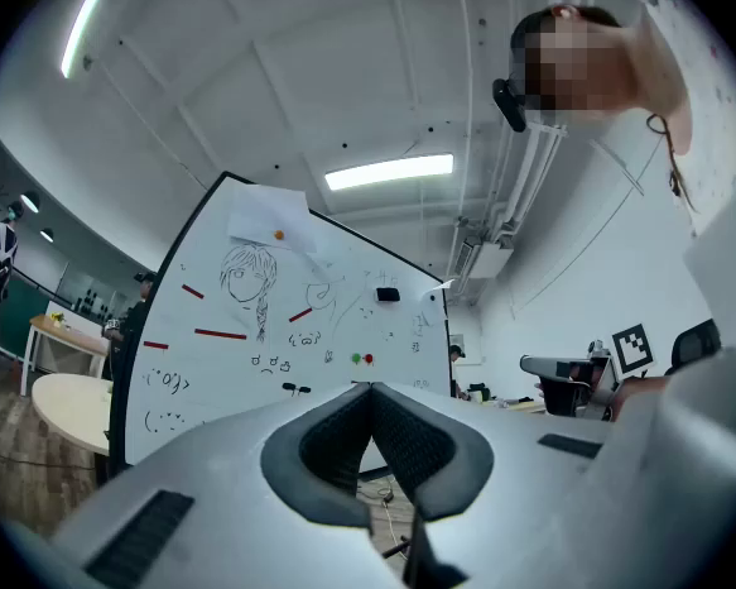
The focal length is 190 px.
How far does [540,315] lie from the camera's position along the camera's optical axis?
7.286ft

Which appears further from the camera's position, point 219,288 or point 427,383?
point 427,383

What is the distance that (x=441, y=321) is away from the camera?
3.254ft

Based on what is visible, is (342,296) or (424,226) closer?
(342,296)

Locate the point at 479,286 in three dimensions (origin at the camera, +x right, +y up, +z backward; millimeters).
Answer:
(2619, 187, -4141)

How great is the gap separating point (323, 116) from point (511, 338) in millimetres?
4415

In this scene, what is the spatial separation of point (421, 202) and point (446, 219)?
0.590 m

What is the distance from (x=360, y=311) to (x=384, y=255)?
317 millimetres

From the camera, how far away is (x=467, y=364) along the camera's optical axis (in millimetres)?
4102

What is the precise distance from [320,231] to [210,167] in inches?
126.01

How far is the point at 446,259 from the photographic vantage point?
3.686 meters

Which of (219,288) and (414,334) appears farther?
(414,334)

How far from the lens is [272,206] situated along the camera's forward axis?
1.846 feet

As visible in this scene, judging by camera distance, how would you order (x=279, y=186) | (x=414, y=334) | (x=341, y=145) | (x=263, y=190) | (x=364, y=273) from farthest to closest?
(x=279, y=186) > (x=341, y=145) > (x=414, y=334) > (x=364, y=273) > (x=263, y=190)

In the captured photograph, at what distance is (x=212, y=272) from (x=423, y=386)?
866mm

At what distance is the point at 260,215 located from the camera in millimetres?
548

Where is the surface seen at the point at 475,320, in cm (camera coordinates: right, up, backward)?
(270.0, -65.9, -443.4)

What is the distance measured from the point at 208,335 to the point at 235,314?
86 millimetres

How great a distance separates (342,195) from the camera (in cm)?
263.5

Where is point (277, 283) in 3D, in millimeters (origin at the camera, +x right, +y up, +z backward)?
(-268, 31, -530)

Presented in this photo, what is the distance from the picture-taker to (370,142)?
6.515 ft

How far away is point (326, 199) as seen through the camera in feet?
8.904

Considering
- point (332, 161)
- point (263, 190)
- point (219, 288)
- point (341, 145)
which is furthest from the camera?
point (332, 161)
